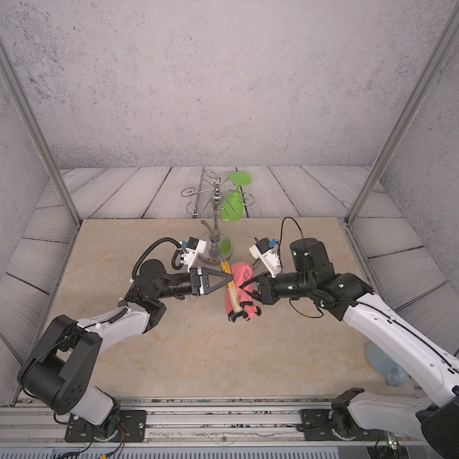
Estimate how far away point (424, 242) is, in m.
0.88
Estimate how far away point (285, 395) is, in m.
0.81
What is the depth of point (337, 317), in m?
0.55
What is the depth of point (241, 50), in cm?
80.1
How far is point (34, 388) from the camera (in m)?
0.45
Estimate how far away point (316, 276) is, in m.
0.58
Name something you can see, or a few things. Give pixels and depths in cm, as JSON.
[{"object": "aluminium mounting rail base", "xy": [117, 428], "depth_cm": 73.5}, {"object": "green plastic goblet", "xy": [233, 201], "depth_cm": 100.5}]
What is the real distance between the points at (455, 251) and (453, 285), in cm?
9.4
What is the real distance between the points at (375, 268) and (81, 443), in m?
1.13
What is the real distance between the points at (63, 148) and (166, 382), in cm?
84.7
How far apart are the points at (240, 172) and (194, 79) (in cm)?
36.6
